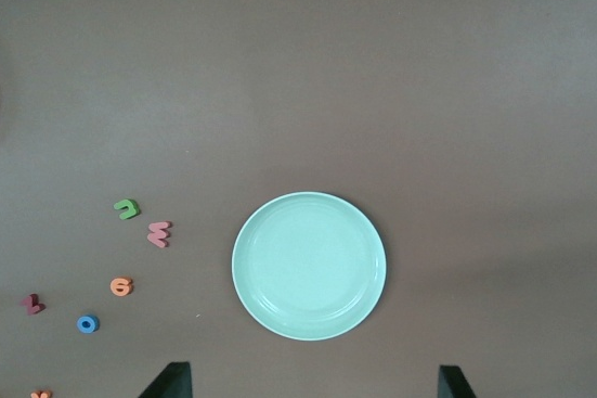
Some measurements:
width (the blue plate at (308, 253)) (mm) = 197
